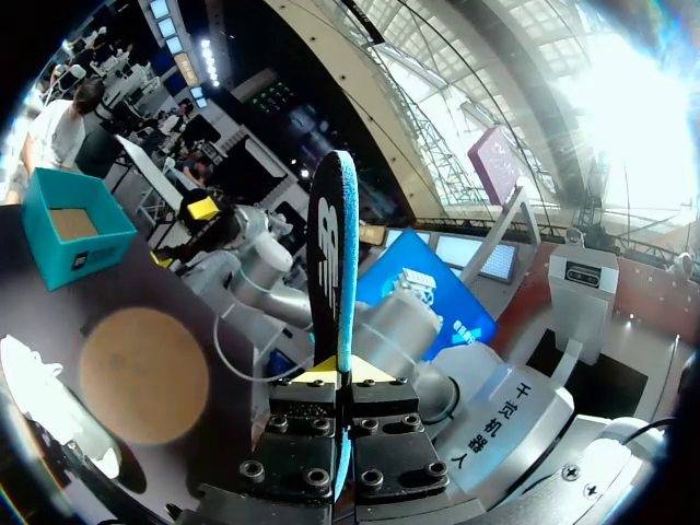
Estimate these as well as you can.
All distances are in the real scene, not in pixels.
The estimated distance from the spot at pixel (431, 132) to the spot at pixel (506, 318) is 4.87 m.
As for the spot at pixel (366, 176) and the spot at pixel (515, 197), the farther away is the spot at pixel (366, 176).
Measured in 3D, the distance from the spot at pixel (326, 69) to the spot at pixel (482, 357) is 6.85 m.
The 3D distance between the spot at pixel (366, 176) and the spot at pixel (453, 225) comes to 2.72 m.
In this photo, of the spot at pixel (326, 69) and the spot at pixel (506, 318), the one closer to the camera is the spot at pixel (506, 318).
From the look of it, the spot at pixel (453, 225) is 4.89 m from the camera.
